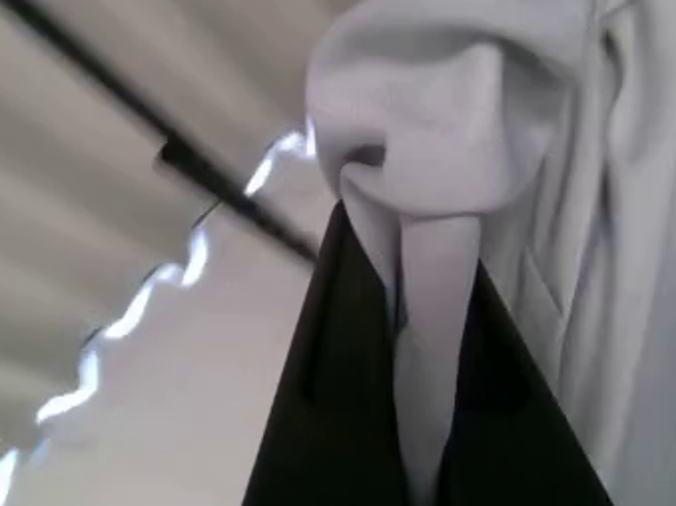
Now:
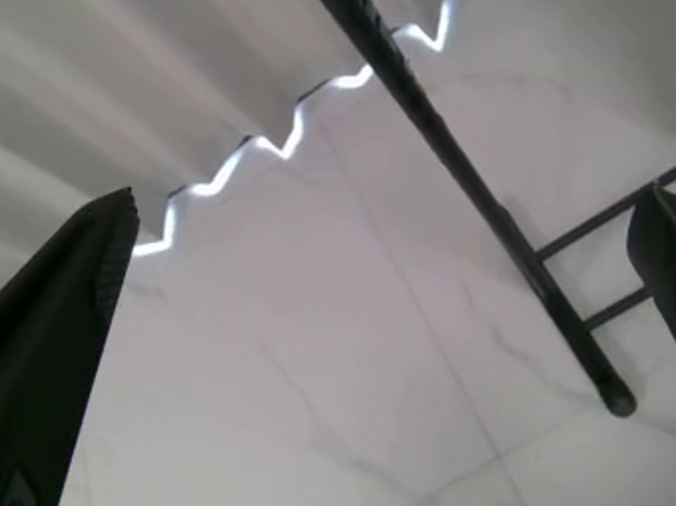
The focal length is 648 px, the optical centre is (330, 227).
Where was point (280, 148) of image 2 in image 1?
[179, 278]
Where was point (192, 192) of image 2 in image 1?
[108, 334]
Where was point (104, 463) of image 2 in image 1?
out of view
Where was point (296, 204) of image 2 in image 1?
[210, 325]
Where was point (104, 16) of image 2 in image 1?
out of view
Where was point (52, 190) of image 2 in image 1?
out of view
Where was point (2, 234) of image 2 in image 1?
out of view
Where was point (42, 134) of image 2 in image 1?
out of view
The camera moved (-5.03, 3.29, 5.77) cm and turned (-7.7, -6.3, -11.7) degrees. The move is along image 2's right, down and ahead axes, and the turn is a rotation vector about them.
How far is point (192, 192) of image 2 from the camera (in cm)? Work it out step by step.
In image 1: (108, 334)
Lens distortion: small
Without the rotation = (108, 334) rotated by (7.7, 6.3, 11.7) degrees = (179, 206)
Disparity in y = 206 - 192 = 14 px
Pixels from centre = 206 - 227 = -21 px
Depth = (focal length × move down - pixels from centre × move ahead) / disparity = (648 × 3.29 - (-21) × 5.77) / 14 = (2131.92 - (-121.17)) / 14 = 2253.09 / 14 = 160.9 cm
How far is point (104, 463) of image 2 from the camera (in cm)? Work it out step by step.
In image 1: out of view, so can't triangulate
Depth by eye ≈ 136.8 cm
